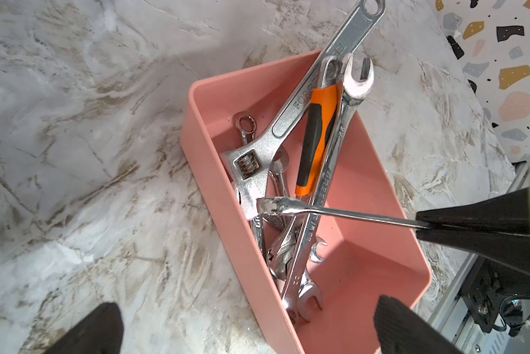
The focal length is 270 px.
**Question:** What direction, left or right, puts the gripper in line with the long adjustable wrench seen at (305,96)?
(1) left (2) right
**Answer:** 2

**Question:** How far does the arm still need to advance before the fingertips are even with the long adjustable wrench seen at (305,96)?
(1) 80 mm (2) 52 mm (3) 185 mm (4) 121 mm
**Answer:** 3

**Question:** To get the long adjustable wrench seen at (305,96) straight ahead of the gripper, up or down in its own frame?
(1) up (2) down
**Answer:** 1

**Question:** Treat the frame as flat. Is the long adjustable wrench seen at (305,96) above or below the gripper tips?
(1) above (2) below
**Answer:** 1

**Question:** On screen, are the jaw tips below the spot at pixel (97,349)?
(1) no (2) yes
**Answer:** 1

